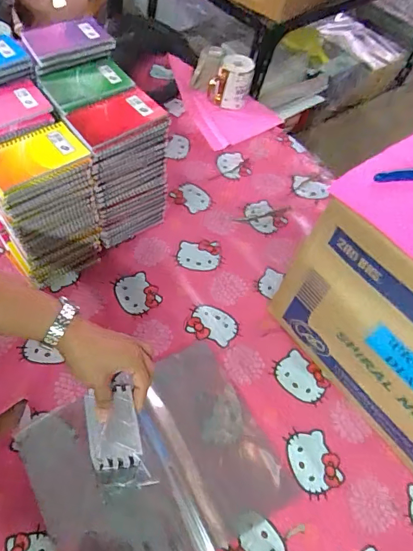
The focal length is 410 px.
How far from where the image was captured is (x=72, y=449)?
552 millimetres

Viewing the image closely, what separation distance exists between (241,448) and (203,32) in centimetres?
122.4

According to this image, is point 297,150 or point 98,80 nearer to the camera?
point 98,80

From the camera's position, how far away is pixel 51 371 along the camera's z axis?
1.969 ft

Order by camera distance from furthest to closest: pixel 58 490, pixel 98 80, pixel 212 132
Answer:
pixel 212 132 → pixel 98 80 → pixel 58 490

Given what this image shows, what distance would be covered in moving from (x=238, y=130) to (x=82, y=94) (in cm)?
42.7

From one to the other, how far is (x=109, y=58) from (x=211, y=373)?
1.769ft

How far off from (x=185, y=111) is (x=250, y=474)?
801 mm

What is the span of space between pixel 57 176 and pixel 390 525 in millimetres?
643

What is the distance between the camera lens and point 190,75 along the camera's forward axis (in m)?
1.080

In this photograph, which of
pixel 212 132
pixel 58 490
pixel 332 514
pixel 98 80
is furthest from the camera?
pixel 212 132

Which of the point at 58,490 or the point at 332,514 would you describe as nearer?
the point at 58,490

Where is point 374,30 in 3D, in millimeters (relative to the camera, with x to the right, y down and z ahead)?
(524, -804, 1484)

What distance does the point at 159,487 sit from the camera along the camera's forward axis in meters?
0.547

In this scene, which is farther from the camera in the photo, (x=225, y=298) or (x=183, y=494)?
(x=225, y=298)

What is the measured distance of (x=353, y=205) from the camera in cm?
47.9

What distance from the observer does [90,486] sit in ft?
1.743

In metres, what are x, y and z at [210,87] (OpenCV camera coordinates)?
(-0.008, -0.453, 1.014)

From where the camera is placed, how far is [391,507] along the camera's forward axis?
0.598m

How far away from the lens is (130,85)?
2.109ft

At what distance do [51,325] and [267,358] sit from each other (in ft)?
1.263

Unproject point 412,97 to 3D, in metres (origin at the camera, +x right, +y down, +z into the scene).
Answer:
(0.715, -0.645, 1.658)

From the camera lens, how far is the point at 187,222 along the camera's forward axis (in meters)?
0.819
